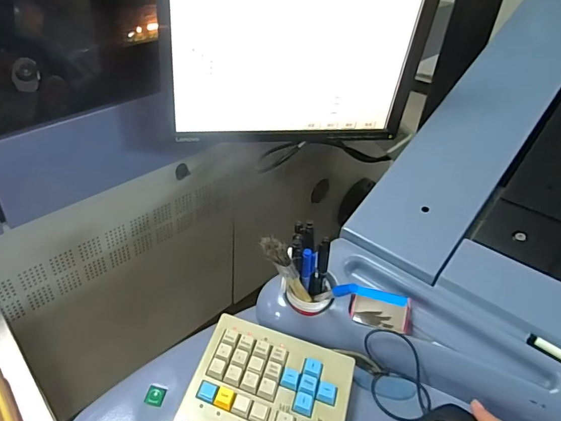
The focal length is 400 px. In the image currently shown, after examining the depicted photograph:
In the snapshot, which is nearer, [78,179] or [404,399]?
[404,399]

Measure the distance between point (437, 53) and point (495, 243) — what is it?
2.781 feet

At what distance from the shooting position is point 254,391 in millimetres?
430

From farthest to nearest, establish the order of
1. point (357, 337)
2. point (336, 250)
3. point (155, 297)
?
point (155, 297), point (336, 250), point (357, 337)

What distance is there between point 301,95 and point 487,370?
0.409m

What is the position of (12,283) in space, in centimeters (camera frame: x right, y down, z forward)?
(-49.9, 13.6, 68.9)

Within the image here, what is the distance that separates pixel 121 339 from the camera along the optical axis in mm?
993

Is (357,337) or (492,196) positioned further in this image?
(492,196)

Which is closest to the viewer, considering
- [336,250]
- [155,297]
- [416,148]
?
[336,250]

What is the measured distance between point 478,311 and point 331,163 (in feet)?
3.054

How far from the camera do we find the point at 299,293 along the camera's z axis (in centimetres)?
49.0

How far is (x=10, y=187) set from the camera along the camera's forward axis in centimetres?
55.4

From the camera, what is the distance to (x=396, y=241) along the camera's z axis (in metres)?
0.550

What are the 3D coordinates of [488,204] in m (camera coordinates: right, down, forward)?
(0.257, -0.010, 0.562)

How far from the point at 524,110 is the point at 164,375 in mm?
605

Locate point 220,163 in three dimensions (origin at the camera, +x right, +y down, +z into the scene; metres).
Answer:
(-0.148, -0.115, 0.949)

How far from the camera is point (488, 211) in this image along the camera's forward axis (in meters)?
0.556

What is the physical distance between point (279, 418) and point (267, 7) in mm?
484

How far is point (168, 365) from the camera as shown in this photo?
47.3 centimetres

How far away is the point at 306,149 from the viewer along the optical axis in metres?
1.216

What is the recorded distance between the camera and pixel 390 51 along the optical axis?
59.5 cm

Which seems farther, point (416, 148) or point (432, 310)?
point (416, 148)

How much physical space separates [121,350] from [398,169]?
80.5 cm
